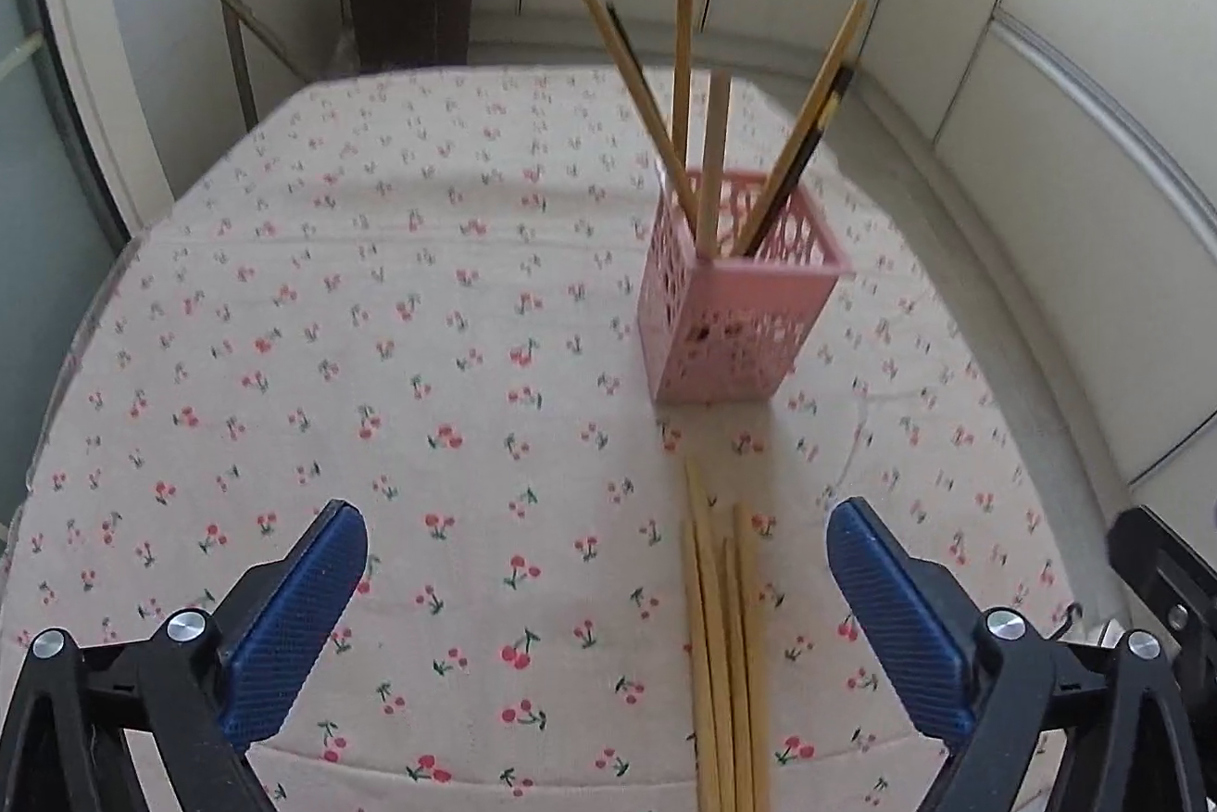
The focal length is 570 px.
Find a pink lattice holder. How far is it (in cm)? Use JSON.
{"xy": [726, 326], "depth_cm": 25.0}
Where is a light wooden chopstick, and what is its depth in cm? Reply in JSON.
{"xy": [819, 92], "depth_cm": 25.1}
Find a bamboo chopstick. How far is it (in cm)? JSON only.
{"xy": [628, 67], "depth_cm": 20.0}
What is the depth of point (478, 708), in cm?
19.5
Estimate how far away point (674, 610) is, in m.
0.23
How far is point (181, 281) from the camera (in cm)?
31.1
